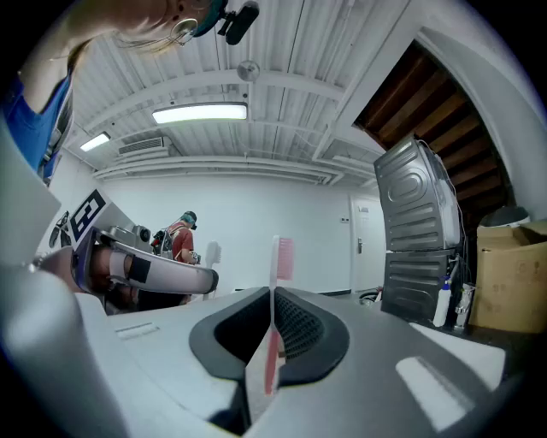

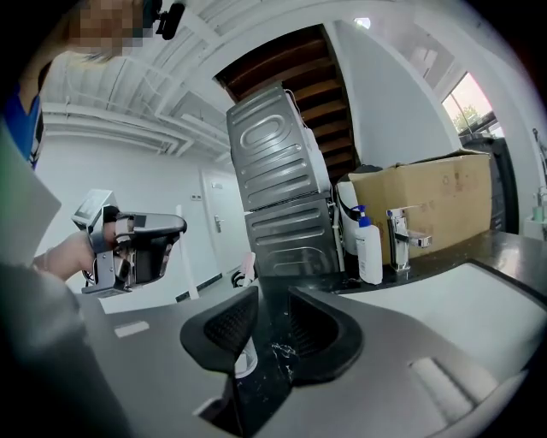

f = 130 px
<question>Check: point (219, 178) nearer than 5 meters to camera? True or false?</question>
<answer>True.</answer>
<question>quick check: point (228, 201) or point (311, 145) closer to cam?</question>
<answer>point (311, 145)</answer>
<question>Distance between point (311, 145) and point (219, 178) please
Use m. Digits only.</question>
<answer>2.40</answer>
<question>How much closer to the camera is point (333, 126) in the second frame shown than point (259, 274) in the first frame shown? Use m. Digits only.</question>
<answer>0.73</answer>
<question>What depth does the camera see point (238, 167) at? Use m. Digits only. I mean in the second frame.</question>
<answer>0.79</answer>
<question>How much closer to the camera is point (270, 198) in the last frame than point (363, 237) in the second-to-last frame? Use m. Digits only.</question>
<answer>1.70</answer>
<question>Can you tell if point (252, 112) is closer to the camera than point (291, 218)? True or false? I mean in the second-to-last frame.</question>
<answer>True.</answer>
